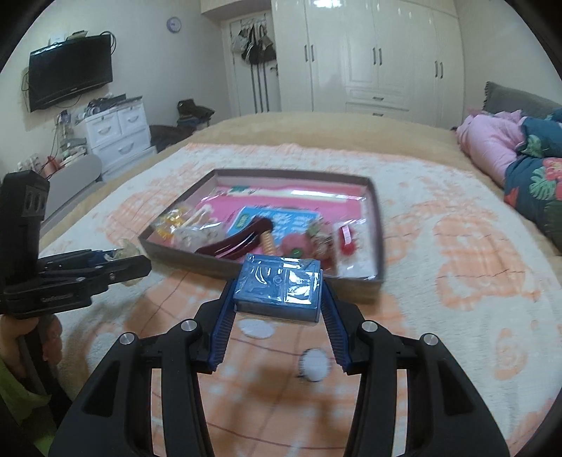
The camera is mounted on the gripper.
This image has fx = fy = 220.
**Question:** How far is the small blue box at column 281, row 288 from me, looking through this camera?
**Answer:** 100 millimeters

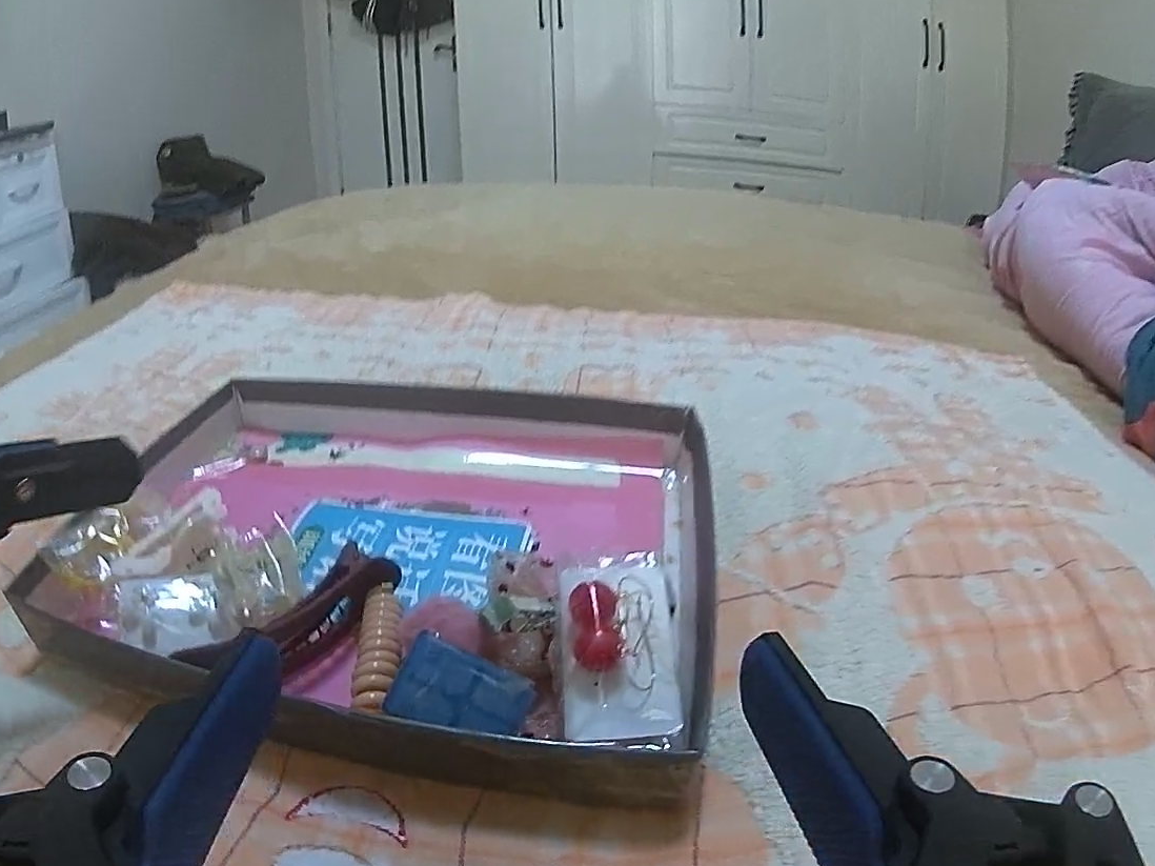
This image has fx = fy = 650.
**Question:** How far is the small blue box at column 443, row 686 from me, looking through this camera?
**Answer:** 198 millimeters

